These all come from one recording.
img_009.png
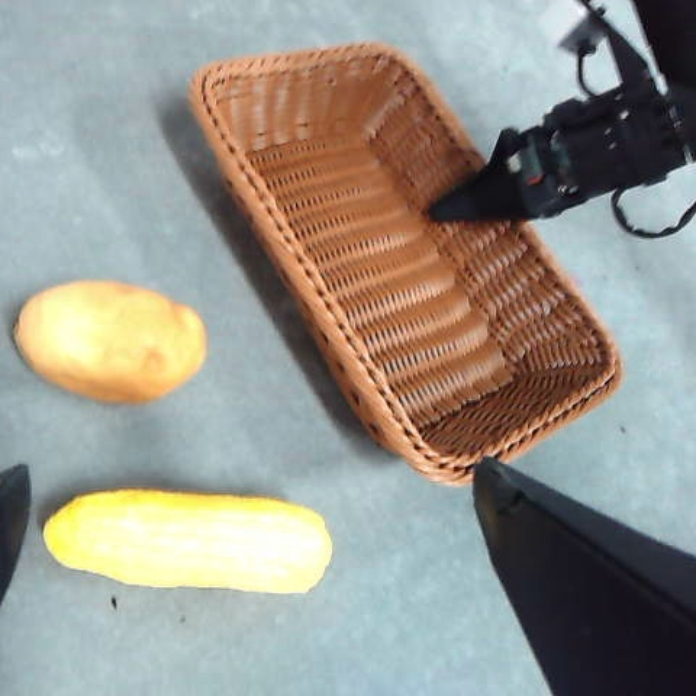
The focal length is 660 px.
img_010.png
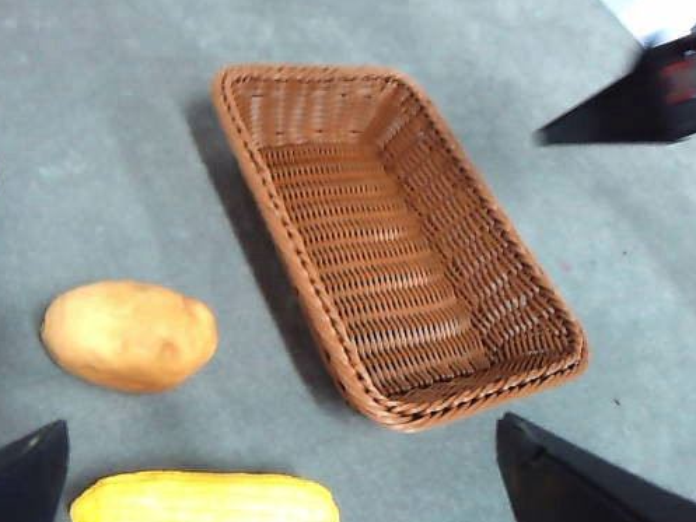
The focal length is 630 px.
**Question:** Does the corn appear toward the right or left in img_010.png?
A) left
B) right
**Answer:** A

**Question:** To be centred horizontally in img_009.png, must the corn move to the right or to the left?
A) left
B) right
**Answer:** B

